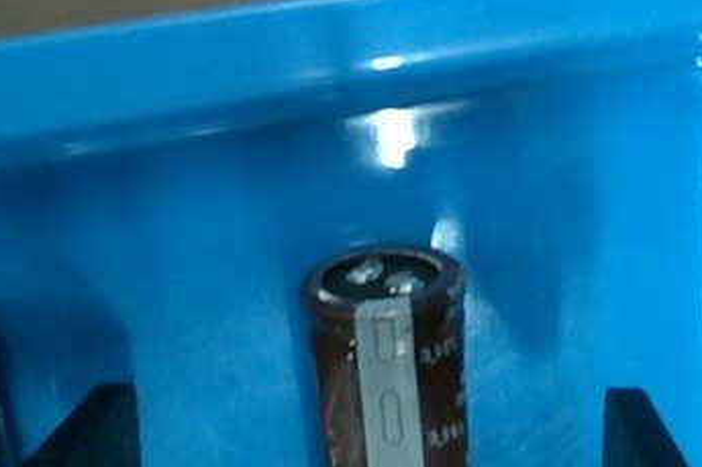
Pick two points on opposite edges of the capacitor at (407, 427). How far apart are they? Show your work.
Real span ≈ 2.5 cm
Opposite edges: (323, 431), (466, 425)
Span in the image = √((466 - 323)² + (431 - 425)²) = 143 px
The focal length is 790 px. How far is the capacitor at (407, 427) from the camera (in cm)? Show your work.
Distance = focal length · real span / span in the image = 790 · 2.5 / 143 = 13.8 cm
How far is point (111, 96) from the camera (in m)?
0.113
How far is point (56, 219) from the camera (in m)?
0.143
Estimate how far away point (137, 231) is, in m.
0.147
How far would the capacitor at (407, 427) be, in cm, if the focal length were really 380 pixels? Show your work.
Distance = focal length · real span / span in the image = 380 · 2.5 / 143 = 6.6 cm
